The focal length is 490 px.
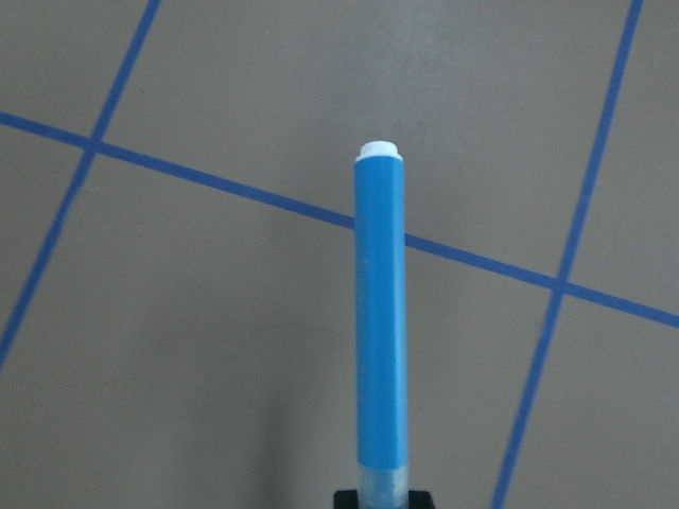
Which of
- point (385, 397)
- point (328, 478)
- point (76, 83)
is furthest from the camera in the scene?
point (76, 83)

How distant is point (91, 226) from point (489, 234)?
324mm

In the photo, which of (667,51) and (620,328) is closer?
(620,328)

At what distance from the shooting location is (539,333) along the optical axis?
0.398 m

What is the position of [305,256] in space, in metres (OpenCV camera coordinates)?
(-0.028, 0.003, 0.398)

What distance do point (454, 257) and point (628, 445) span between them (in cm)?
20.5

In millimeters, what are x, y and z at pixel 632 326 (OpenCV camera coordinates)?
(241, 60, 402)

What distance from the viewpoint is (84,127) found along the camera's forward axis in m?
0.403

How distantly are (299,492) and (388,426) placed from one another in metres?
0.270

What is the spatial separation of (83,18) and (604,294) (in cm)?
49.6

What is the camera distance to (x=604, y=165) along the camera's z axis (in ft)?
1.370

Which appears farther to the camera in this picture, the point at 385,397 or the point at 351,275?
the point at 351,275

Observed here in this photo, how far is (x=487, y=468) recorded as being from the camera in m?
0.384

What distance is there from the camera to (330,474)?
379 mm

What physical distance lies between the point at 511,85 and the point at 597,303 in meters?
0.199

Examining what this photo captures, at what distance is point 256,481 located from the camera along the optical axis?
376 millimetres

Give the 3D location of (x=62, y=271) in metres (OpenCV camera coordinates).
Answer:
(-0.221, 0.015, 0.388)

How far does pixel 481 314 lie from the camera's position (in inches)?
15.68

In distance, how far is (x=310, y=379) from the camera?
0.387m

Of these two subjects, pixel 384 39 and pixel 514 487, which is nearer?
pixel 514 487

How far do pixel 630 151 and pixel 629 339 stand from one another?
16.1 centimetres

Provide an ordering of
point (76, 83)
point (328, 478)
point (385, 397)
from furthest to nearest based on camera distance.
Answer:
point (76, 83) → point (328, 478) → point (385, 397)

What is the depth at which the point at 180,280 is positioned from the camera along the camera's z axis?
1.285 ft
